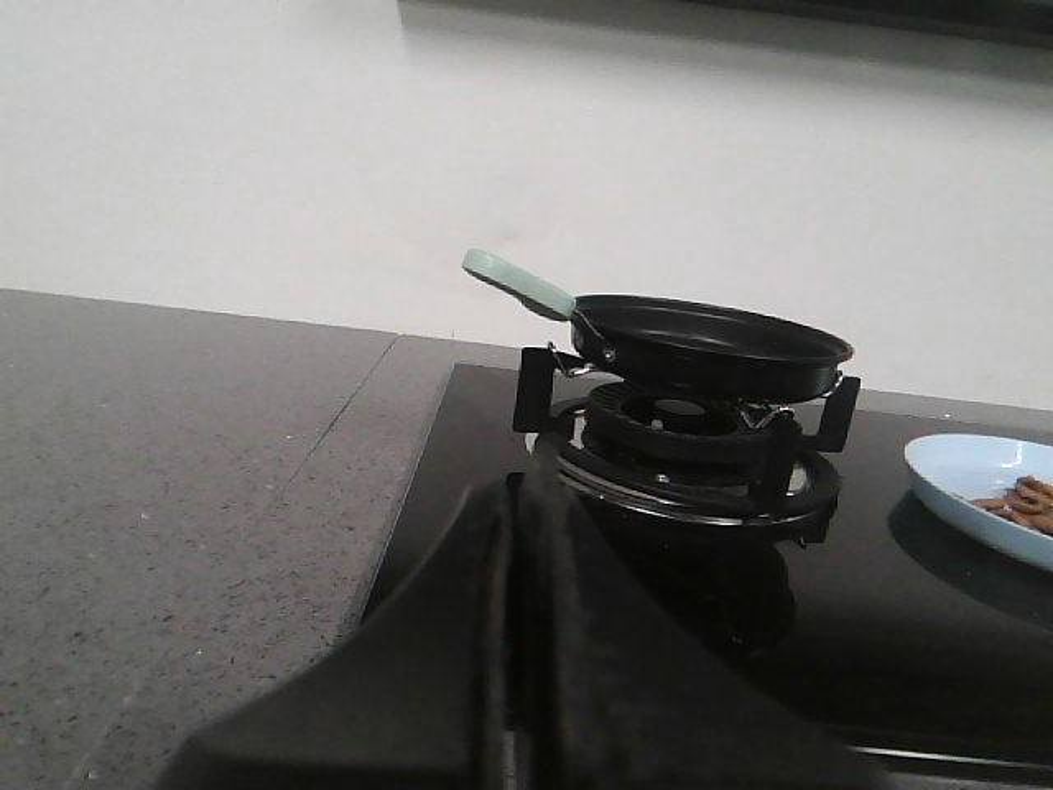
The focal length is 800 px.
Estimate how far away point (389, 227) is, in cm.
72.4
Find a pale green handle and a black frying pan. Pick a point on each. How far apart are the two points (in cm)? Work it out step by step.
Pale green handle: pixel (543, 297), depth ≈ 38.2 cm
Black frying pan: pixel (655, 346), depth ≈ 39.4 cm
Offset in the image plane ≈ 6.0 cm
Depth offset = 39.4 - 38.2 = 1.2 cm
Total distance = √(offset in the image plane² + depth offset²) = √(6.0² + 1.2²) = 6.1 cm
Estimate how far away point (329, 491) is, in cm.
40.4
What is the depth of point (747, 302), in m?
0.740
